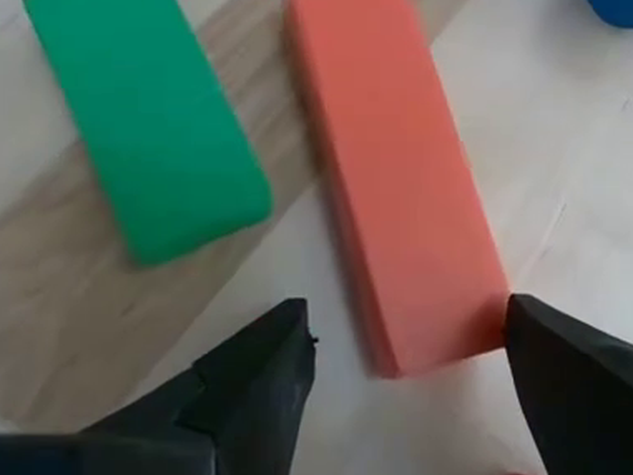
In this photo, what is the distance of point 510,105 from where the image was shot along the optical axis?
137 millimetres

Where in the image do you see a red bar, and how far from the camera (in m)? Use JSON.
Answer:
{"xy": [394, 178], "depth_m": 0.112}

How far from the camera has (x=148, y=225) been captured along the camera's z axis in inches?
4.15

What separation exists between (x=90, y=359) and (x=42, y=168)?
42mm

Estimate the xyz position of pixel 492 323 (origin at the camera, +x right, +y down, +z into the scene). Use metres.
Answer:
(0.036, 0.017, 0.107)

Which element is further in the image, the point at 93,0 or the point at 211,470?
the point at 93,0

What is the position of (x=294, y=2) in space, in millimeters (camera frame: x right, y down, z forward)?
(-5, -52, 120)

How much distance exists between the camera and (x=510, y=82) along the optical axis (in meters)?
0.139

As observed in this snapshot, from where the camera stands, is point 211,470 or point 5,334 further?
point 5,334

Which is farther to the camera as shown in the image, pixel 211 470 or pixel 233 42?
pixel 233 42

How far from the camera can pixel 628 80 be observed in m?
0.143

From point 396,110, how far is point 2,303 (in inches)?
3.52

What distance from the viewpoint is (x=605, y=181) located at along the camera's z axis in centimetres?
13.4

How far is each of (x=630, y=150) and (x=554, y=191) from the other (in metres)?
0.028

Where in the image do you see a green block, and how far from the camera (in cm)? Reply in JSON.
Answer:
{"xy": [147, 112], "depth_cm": 11.1}

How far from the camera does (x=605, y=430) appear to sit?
0.069 meters

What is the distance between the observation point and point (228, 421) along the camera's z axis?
6.8 cm

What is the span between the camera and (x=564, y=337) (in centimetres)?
8.1

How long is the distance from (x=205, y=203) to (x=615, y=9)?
123mm
